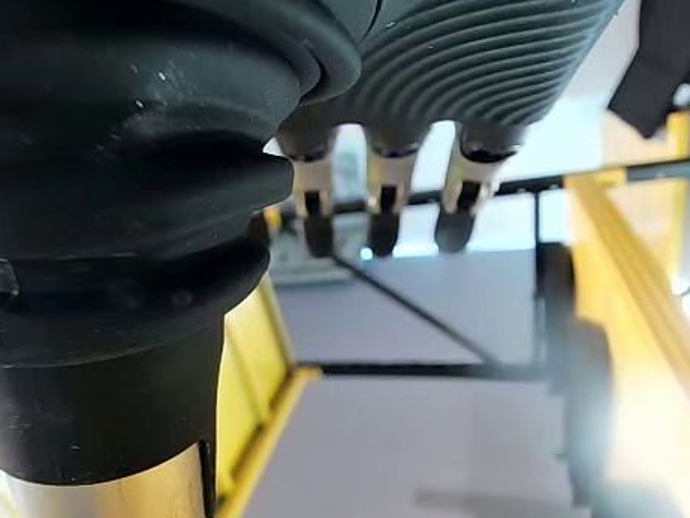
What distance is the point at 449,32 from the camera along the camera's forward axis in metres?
0.086

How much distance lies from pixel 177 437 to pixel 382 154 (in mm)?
100

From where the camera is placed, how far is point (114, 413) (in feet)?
0.228

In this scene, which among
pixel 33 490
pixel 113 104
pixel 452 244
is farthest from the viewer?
pixel 452 244

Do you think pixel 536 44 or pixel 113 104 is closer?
pixel 113 104

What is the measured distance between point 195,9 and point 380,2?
0.032 metres

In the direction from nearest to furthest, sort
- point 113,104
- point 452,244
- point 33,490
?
point 113,104 → point 33,490 → point 452,244

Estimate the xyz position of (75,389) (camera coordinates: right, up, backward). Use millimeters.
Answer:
(-41, -20, -66)

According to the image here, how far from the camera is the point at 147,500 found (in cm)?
7.7

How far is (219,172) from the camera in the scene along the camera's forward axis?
0.210ft

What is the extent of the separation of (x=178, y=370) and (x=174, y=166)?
0.034 metres

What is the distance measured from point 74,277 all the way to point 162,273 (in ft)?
0.037

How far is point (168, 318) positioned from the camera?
6.3cm

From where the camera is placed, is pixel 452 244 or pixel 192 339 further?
pixel 452 244

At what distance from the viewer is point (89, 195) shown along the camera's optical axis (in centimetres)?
5.2

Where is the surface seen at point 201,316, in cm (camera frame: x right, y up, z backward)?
(-2.2, -0.9, -6.7)

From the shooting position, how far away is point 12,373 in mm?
62

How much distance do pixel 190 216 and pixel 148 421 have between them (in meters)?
0.037

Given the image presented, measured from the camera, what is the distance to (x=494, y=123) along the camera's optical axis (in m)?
0.117

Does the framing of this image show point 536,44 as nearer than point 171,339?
No

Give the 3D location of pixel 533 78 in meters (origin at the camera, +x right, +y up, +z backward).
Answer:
(0.039, 0.037, -0.101)

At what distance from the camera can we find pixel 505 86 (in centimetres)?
10.3
